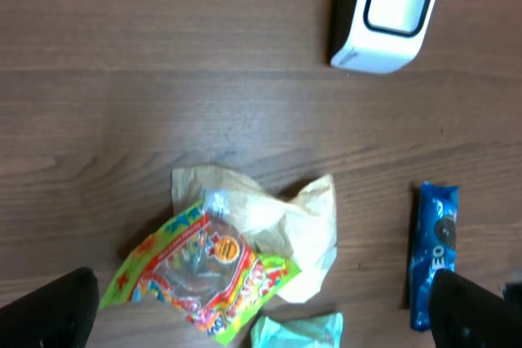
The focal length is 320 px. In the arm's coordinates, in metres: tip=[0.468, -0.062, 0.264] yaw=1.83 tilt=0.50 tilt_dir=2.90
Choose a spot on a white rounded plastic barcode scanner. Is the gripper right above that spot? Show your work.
White rounded plastic barcode scanner: pixel (378, 25)
Spot straight below the gripper: (202, 205)
Error right in the image ≈ 0.181 m
Error up in the image ≈ 0.184 m
Image right, in the arm's axes = (cos(yaw), sin(yaw)) = (cos(1.83), sin(1.83)) = (-0.256, 0.967)
Image up, in the arm's axes = (-sin(yaw), cos(yaw)) = (-0.967, -0.256)
Move = error right · image right + error up · image up = 0.181 · (-0.256, 0.967) + 0.184 · (-0.967, -0.256) = (-0.224, 0.128) m
Target = tip + move = (0.468, -0.062) + (-0.224, 0.128) = (0.244, 0.066) m
Distance to move = √((-0.224)² + 0.128²) = 0.258 m
Lined up (within 0.02 m)? 0.258 ≥ 0.02, so no
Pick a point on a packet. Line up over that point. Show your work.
Packet: pixel (434, 254)
Spot straight below the gripper: (202, 205)
Error right in the image ≈ 0.294 m
Error up in the image ≈ -0.075 m
Image right, in the arm's axes = (cos(yaw), sin(yaw)) = (cos(1.83), sin(1.83)) = (-0.256, 0.967)
Image up, in the arm's axes = (-sin(yaw), cos(yaw)) = (-0.967, -0.256)
Move = error right · image right + error up · image up = 0.294 · (-0.256, 0.967) + (-0.075) · (-0.967, -0.256) = (-0.003, 0.303) m
Target = tip + move = (0.468, -0.062) + (-0.003, 0.303) = (0.465, 0.241) m
Distance to move = √((-0.003)² + 0.303²) = 0.303 m
Lined up already (within 0.02 m)? 0.303 ≥ 0.02, so no
